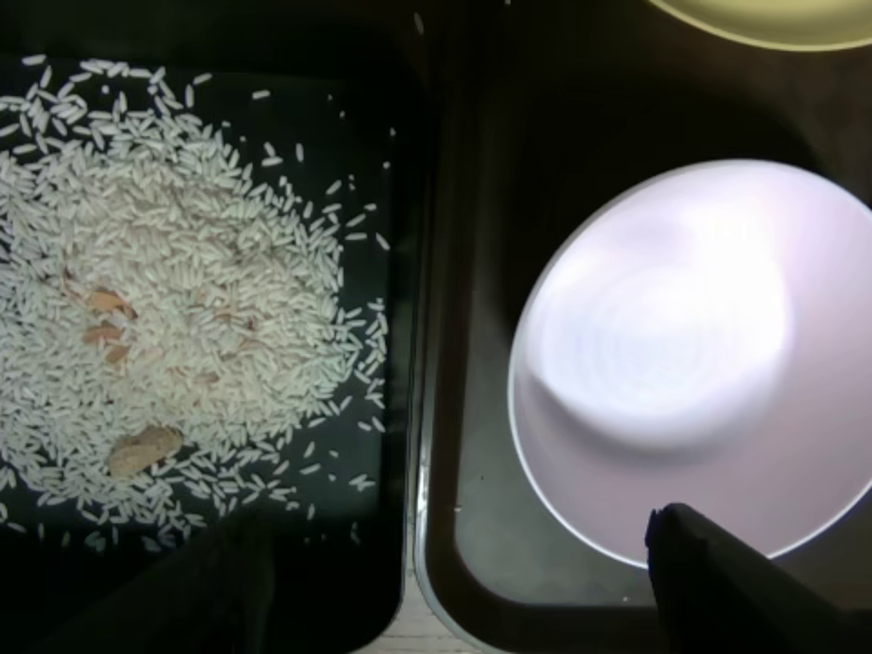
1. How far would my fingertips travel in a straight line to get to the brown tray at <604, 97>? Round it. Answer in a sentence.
The brown tray at <604, 97> sits 6 inches from the gripper's fingertips.
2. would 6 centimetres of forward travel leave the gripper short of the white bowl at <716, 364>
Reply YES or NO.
YES
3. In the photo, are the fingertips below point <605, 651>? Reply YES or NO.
NO.
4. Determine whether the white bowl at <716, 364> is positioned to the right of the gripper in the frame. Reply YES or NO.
YES
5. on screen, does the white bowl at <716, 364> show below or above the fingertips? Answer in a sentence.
In the camera image, the white bowl at <716, 364> is above the fingertips.
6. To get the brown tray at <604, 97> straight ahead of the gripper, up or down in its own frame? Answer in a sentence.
In the gripper frame, pointing straight at the brown tray at <604, 97> requires the gripper to move up.
